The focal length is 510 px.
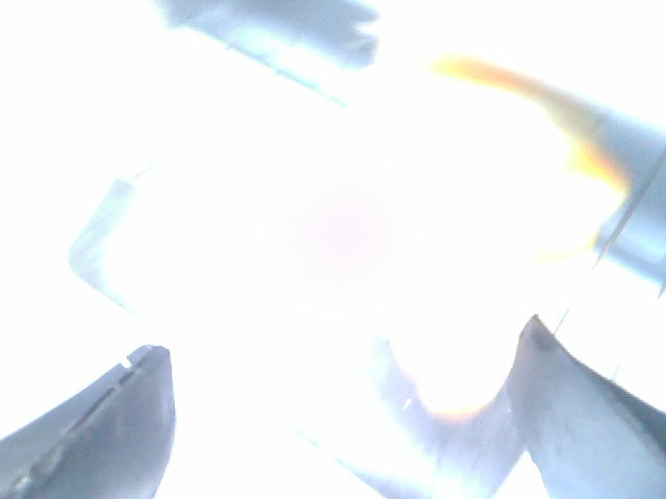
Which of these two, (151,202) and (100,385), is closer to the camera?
(100,385)

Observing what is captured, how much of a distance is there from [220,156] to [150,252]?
63 millimetres

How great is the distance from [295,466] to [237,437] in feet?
0.10

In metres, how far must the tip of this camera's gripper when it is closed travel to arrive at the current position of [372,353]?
0.14

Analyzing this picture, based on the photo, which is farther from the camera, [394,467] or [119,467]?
[394,467]

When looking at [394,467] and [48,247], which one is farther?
[48,247]

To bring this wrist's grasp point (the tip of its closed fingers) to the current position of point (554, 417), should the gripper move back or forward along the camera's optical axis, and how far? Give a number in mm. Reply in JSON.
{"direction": "back", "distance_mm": 21}

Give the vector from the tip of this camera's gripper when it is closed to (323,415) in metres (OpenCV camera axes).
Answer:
(-0.006, 0.056, 0.136)

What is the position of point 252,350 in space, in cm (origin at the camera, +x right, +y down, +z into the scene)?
(-3.9, 5.8, 26.0)

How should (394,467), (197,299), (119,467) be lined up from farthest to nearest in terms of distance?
(197,299)
(394,467)
(119,467)

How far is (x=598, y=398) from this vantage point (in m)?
0.08

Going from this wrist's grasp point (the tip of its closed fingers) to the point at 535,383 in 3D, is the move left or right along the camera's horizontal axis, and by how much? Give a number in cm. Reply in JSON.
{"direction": "right", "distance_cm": 3.8}

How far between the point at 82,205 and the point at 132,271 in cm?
4.7

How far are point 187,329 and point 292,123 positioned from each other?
0.399ft

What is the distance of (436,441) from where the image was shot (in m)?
0.25

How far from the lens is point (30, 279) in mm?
278

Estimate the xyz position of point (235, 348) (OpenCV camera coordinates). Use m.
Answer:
(-0.048, 0.057, 0.261)

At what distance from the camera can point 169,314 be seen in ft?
0.88

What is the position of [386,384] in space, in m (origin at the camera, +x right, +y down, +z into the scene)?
(0.028, 0.072, 0.252)

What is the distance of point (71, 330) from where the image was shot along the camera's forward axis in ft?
0.89

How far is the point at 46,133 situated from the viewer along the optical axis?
290 mm

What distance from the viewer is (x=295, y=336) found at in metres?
0.26

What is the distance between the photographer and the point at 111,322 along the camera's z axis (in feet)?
0.89

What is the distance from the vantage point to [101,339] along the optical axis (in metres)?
0.27

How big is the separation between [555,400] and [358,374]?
0.17m

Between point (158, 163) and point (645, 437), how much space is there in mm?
258

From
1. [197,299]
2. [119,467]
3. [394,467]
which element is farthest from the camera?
[197,299]
